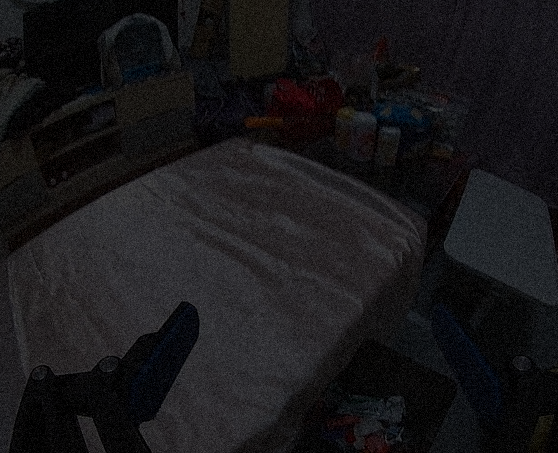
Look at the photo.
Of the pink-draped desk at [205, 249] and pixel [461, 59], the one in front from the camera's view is the pink-draped desk at [205, 249].
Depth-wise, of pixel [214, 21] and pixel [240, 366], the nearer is pixel [240, 366].
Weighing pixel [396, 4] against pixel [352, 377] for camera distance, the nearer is pixel [352, 377].
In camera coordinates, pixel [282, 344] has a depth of 0.290 m.
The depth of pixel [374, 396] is 0.513 m.
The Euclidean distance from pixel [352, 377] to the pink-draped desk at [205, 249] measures 0.387 m.
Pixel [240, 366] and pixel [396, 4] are 2.052 m apart.
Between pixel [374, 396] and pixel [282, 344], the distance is 0.382 m.
